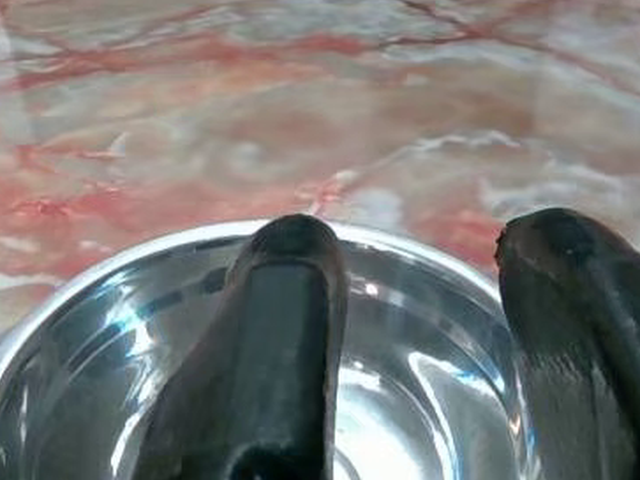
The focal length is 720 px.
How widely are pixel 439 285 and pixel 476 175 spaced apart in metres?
0.178

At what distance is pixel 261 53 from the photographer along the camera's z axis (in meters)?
0.525

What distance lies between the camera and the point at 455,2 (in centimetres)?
63.6

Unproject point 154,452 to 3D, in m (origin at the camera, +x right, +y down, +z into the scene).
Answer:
(-0.016, 0.020, 0.067)

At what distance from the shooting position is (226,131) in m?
0.413

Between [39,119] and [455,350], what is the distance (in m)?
0.328

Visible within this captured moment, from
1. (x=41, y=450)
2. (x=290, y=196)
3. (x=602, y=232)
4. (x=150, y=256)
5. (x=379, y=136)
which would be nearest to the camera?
(x=602, y=232)

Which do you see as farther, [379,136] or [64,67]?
[64,67]

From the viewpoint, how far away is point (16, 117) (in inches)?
17.07

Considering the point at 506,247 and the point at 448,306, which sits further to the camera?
the point at 448,306

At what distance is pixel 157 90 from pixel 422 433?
0.334 metres

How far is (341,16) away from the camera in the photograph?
598mm

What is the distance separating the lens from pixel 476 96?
45.8cm

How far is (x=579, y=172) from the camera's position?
373mm

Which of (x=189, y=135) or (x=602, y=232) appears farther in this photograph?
(x=189, y=135)

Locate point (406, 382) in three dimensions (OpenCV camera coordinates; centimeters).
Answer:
(2.6, 4.2, 21.0)

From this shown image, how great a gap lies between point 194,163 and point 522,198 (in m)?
0.171

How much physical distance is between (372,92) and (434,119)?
0.053 meters

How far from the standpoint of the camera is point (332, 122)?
0.421 meters

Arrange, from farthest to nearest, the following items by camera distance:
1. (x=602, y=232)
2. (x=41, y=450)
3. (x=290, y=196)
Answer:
1. (x=290, y=196)
2. (x=41, y=450)
3. (x=602, y=232)

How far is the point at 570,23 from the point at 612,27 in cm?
3.4

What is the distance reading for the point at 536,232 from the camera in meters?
0.091

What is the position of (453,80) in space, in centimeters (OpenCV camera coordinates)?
(9.1, -10.8, 48.1)
